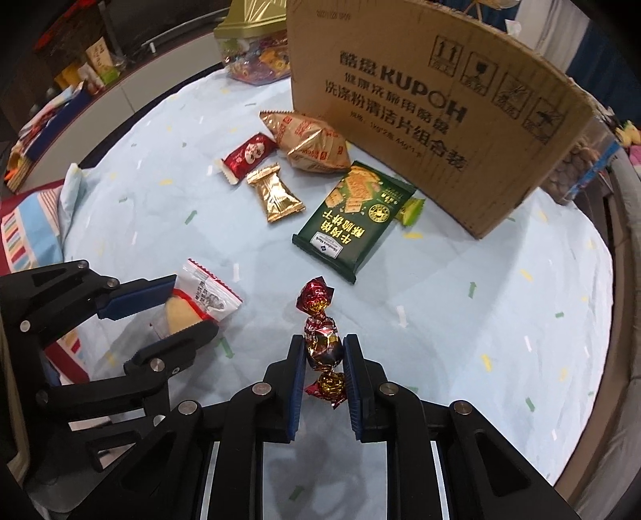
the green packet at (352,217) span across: 47 mm.
